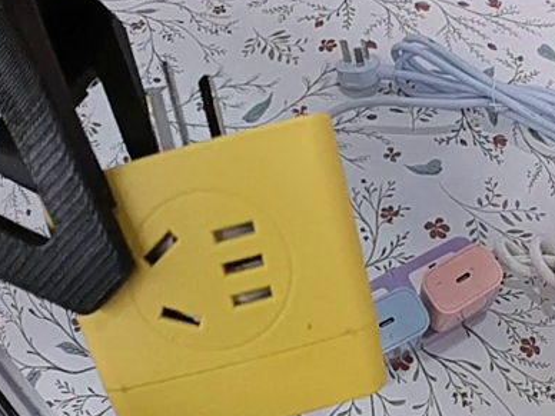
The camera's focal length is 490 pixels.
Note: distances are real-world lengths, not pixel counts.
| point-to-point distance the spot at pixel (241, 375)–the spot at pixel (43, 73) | 7 centimeters |
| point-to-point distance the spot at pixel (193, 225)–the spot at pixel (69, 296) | 3 centimeters |
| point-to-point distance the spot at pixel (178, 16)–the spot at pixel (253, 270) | 45 centimeters |
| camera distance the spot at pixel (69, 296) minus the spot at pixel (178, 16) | -40 centimeters |
